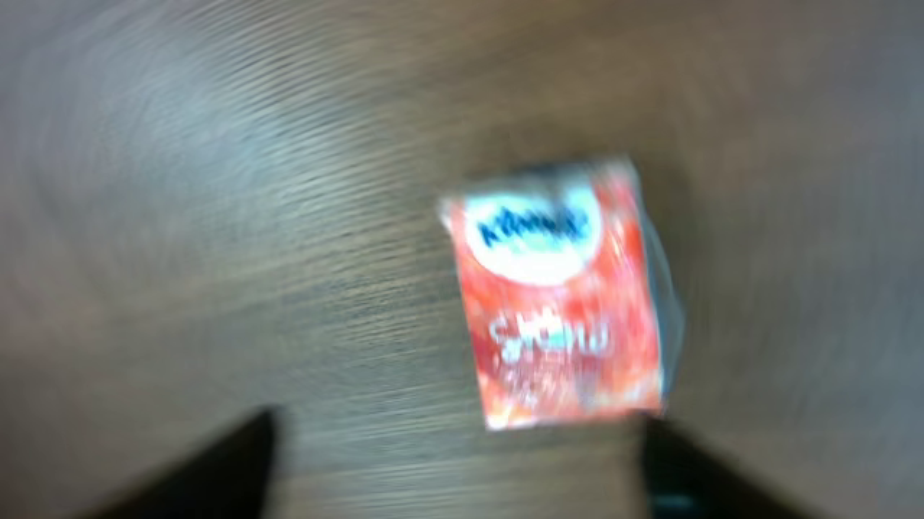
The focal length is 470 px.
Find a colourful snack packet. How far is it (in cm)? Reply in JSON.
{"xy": [546, 229], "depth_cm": 12.1}
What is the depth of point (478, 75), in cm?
14.4
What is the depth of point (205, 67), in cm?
16.2
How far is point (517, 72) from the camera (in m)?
0.142
